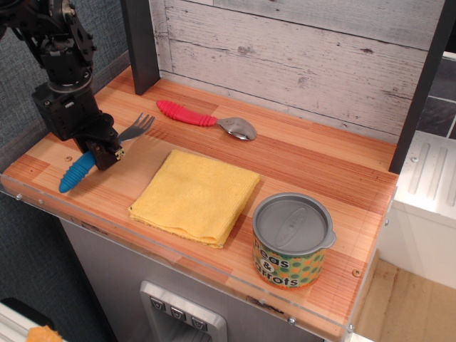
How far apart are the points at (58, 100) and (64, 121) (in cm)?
2.4
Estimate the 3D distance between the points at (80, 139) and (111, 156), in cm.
3.9
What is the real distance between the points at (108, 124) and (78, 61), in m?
0.066
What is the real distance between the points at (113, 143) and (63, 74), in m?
0.077
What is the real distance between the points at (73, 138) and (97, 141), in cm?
5.2
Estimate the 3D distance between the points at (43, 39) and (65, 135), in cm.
8.9
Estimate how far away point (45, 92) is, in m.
0.392
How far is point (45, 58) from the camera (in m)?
0.374
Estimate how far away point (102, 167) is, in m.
0.461
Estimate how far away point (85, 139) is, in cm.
47.4
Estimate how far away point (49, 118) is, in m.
0.400
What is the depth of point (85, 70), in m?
0.407
